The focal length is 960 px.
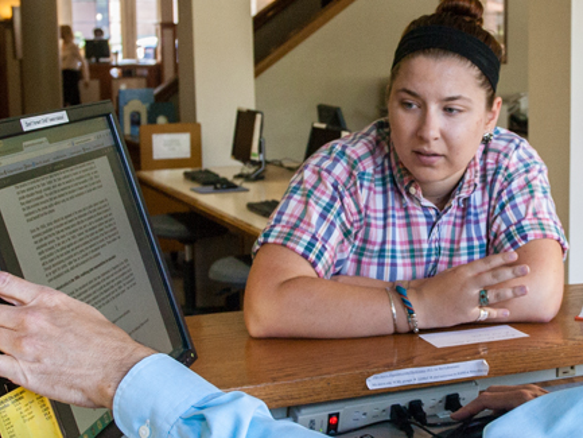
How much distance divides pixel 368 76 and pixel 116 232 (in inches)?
269

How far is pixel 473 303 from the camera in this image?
4.82ft

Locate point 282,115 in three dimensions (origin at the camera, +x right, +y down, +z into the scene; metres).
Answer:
(-0.07, -0.81, 7.53)

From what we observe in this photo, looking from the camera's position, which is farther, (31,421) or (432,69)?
(432,69)

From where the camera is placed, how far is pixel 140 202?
1142mm

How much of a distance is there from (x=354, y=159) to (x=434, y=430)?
24.7 inches

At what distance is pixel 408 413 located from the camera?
4.23 feet

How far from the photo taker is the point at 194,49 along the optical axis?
214 inches

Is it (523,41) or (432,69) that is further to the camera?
(523,41)

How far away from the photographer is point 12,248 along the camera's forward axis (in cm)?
89

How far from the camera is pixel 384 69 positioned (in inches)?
309

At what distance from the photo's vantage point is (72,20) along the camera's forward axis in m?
16.0

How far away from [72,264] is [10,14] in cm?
1143

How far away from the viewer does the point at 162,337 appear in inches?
46.2

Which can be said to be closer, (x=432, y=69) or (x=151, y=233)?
(x=151, y=233)

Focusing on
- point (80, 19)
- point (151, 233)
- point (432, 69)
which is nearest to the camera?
point (151, 233)

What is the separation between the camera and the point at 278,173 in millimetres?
5061

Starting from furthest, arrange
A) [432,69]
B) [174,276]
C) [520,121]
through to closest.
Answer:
[520,121] > [174,276] > [432,69]

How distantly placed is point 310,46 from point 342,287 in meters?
6.20

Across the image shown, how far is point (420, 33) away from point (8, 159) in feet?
3.15

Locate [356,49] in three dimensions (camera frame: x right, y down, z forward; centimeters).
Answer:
(52, -136, 768)

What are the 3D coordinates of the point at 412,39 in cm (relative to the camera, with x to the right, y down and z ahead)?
(22, -32, 170)

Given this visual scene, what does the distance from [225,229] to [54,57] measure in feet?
19.9
